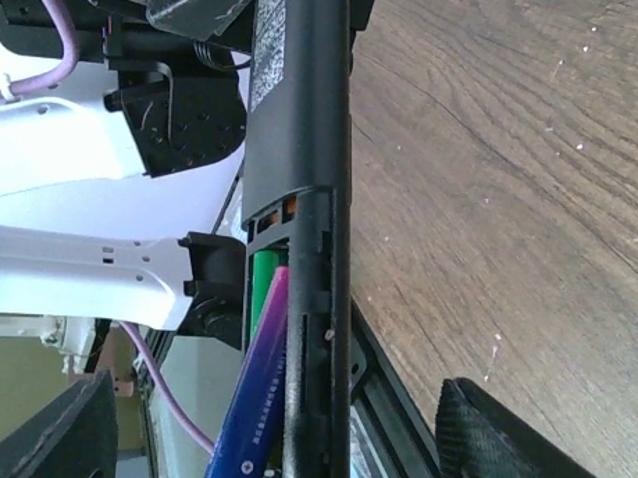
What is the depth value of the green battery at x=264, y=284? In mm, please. It's 115 mm away.
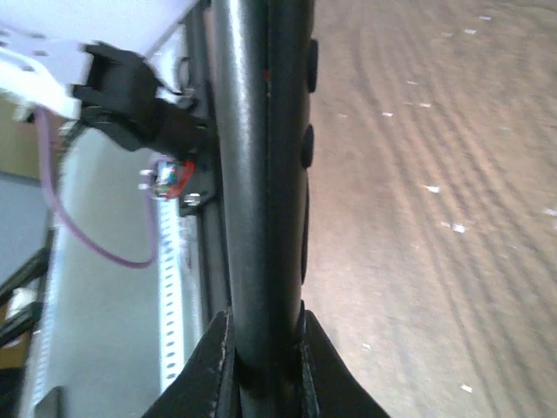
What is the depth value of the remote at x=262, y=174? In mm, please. It's 58 mm away.
